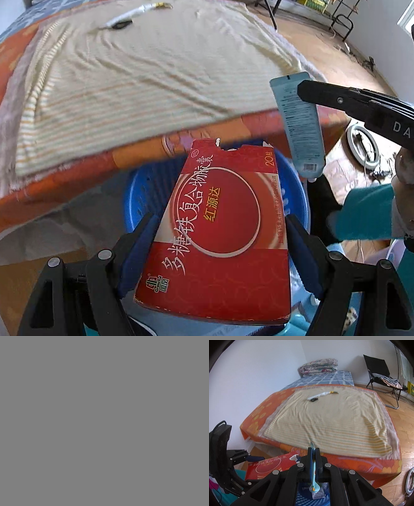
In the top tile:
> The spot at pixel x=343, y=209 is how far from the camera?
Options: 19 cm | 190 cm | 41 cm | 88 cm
41 cm
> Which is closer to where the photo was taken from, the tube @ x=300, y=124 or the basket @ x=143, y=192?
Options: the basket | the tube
the tube
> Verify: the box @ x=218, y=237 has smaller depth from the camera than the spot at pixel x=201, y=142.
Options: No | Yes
Yes
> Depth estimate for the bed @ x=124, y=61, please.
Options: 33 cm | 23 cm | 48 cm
23 cm
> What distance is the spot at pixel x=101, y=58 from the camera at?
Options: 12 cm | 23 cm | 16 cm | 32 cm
23 cm
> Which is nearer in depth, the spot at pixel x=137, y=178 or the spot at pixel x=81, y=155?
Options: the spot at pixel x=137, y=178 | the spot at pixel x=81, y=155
the spot at pixel x=81, y=155
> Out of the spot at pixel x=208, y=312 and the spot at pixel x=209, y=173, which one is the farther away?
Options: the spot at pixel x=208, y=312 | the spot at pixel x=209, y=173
the spot at pixel x=209, y=173
